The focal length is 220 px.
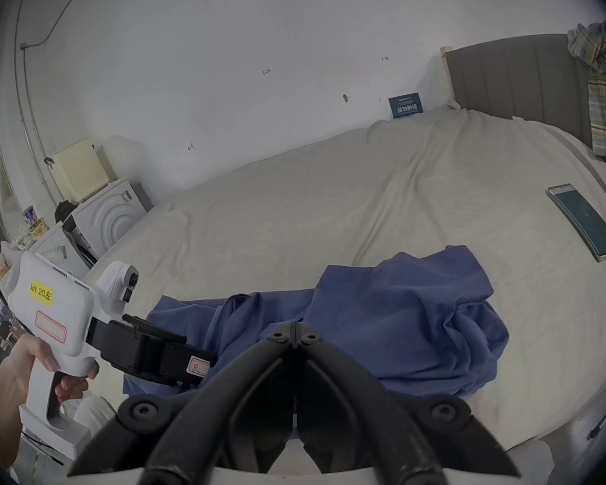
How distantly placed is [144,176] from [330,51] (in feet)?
5.146

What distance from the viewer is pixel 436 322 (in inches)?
5.01

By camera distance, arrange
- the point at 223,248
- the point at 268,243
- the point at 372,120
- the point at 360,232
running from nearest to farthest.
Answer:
the point at 360,232, the point at 268,243, the point at 223,248, the point at 372,120

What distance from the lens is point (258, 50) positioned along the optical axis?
817mm

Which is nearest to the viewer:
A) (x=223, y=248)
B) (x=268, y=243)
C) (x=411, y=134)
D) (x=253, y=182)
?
(x=268, y=243)

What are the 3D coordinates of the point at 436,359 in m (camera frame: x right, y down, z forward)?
(0.093, 0.083, 0.119)

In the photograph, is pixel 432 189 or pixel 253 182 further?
pixel 253 182

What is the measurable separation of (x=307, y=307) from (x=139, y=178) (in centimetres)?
183.9

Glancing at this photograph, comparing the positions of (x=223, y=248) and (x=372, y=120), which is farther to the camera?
(x=372, y=120)

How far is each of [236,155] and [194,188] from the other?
324 mm

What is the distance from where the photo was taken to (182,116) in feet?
3.485

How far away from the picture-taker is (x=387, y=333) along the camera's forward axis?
145 mm

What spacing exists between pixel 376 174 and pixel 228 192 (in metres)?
0.548

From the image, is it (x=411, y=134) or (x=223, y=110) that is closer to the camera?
(x=411, y=134)

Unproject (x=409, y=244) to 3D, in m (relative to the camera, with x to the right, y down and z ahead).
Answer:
(0.140, 0.005, 0.262)

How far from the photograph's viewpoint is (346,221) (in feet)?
1.157

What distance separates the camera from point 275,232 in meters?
0.411

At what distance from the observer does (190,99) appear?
0.996m

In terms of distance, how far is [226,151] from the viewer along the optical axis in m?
1.186

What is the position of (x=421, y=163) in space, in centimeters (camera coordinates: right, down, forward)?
(25.7, -16.4, 40.1)

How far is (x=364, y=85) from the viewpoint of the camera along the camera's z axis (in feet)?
2.924

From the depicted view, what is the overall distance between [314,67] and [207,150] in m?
0.811

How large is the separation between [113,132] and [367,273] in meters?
2.031
